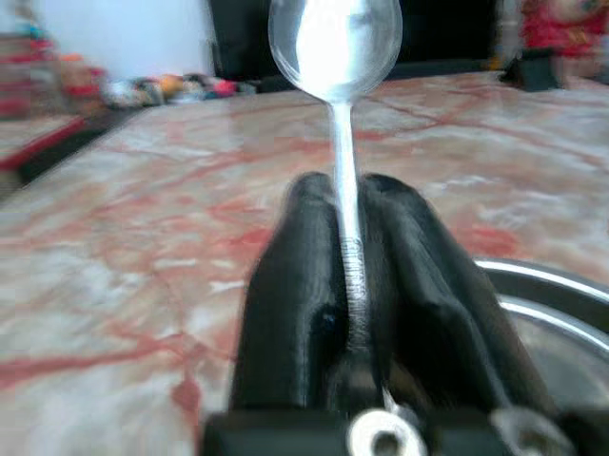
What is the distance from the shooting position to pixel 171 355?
220 mm

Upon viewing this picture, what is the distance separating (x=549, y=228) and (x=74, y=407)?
32.6cm

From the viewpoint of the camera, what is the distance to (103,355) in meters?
0.226

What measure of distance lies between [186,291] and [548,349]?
8.39 inches

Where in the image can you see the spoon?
[335,43]

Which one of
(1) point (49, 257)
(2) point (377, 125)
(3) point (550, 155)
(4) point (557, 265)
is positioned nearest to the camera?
(4) point (557, 265)

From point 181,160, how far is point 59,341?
1.046ft

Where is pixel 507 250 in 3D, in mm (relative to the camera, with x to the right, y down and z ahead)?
(143, 18, 268)

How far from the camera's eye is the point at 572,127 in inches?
18.04

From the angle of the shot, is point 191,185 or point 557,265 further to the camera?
point 191,185

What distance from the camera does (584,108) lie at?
510 mm

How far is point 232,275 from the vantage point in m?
0.278

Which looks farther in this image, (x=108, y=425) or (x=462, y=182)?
(x=462, y=182)

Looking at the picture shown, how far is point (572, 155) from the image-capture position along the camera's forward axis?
0.391 metres

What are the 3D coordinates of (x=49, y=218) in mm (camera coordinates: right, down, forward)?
(-267, -7, 407)

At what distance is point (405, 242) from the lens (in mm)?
68

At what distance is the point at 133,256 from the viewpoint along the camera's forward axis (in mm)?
318

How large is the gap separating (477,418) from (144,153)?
58.3 cm
